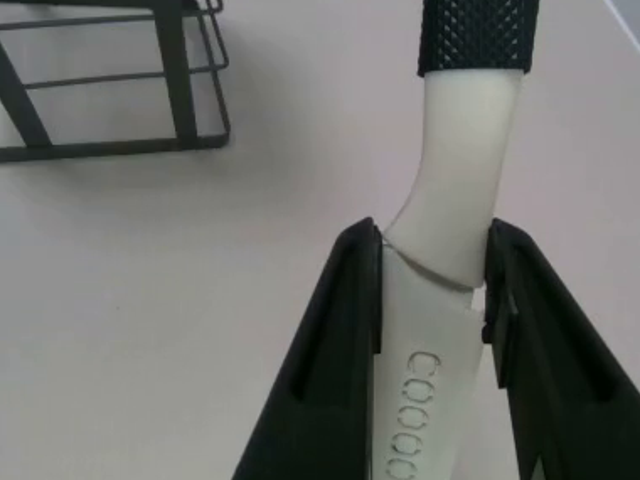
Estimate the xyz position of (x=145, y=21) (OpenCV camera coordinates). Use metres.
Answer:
(-0.094, -0.120, 0.321)

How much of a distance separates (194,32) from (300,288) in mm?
166

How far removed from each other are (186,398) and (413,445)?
0.143 meters

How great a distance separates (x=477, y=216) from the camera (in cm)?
11.1

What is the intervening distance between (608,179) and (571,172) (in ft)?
0.093

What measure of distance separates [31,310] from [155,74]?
0.132 m

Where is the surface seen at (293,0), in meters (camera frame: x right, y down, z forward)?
(-0.015, -0.150, 0.355)

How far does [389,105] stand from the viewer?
13.12 inches

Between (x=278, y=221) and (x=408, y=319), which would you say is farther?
(x=278, y=221)

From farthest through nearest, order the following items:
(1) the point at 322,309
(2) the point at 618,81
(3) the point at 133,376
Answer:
(2) the point at 618,81
(3) the point at 133,376
(1) the point at 322,309

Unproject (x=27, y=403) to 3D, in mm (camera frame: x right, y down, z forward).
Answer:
(-115, 66, 236)

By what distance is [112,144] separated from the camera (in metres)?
0.285

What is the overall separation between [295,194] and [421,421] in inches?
7.32

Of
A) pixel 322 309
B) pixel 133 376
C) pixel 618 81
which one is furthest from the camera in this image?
pixel 618 81

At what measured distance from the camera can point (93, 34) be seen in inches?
12.25

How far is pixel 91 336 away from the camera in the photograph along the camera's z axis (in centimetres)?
24.9

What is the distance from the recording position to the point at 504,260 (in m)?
0.104

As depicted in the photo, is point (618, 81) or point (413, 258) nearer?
point (413, 258)

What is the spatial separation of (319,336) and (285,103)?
0.248 metres

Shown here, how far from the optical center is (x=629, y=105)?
1.237 feet

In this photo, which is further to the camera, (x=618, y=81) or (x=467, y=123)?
(x=618, y=81)

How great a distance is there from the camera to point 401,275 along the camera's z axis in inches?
4.53

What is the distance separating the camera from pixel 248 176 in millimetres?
295
